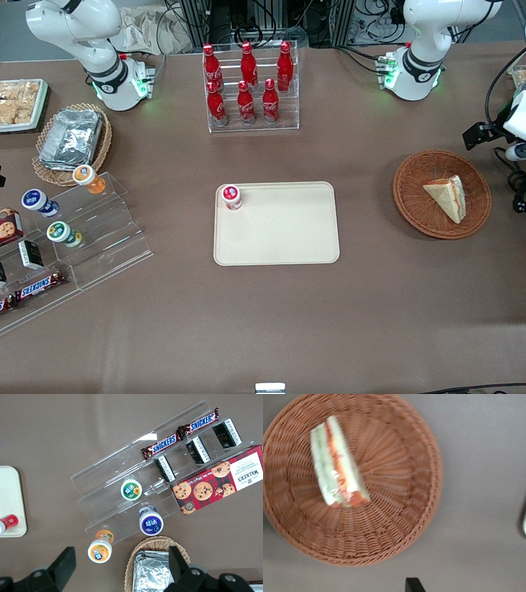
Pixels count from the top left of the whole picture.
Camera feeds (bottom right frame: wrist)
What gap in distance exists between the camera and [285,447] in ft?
1.389

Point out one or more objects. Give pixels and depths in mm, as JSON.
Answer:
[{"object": "basket", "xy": [401, 463], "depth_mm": 458}, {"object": "sandwich", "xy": [336, 463], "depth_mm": 364}]

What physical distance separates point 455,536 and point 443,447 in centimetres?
16.6

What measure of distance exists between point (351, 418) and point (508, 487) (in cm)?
29.8

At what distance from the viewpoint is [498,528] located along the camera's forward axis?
1.685ft

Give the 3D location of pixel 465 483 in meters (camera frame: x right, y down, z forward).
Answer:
(0.124, -0.017, 0.488)

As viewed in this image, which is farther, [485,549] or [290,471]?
[485,549]

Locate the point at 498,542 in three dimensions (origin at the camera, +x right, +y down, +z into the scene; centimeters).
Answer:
(19.1, 9.2, 52.1)

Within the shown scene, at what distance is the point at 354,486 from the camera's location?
347mm

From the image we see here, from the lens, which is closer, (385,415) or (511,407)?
(385,415)

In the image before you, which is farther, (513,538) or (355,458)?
(513,538)

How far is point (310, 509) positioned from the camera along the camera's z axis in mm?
464

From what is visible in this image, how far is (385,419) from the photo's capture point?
0.435 m

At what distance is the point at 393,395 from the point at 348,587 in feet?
1.199

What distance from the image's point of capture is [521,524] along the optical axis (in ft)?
1.689

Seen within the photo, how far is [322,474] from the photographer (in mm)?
360

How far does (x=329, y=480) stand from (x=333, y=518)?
0.137 m

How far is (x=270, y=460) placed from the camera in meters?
0.408
